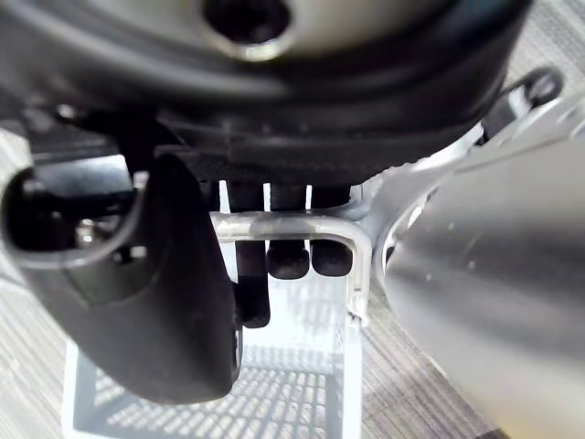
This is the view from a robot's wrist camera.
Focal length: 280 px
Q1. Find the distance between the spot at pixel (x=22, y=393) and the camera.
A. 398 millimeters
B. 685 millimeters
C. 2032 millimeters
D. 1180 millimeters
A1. B

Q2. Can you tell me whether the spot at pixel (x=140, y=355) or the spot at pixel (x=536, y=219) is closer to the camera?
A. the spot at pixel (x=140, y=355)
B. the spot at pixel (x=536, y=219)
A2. A

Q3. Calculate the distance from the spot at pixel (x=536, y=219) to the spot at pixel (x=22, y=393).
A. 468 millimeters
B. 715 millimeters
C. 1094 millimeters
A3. C

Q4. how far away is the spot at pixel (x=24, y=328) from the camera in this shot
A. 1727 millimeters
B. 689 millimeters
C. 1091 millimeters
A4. B

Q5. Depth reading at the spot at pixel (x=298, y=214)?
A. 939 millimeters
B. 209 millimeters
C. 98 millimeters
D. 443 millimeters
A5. C

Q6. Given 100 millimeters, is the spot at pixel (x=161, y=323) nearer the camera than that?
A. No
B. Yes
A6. B

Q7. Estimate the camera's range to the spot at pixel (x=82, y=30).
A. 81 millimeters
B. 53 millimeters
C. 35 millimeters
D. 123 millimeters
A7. C

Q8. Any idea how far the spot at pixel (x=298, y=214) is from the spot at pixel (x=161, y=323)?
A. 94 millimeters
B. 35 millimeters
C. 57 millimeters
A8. C

